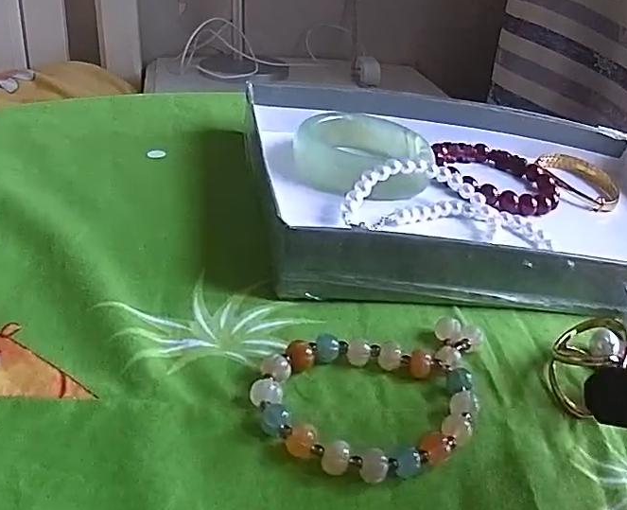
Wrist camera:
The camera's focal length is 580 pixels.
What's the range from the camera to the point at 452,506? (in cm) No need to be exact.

approx. 16 cm

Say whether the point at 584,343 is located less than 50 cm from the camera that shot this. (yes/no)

yes

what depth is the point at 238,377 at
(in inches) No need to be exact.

approx. 7 in

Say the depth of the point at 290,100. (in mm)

approx. 357 mm

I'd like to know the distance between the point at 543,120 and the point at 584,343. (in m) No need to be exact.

approx. 0.21 m

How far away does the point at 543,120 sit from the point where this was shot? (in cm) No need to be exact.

approx. 39 cm

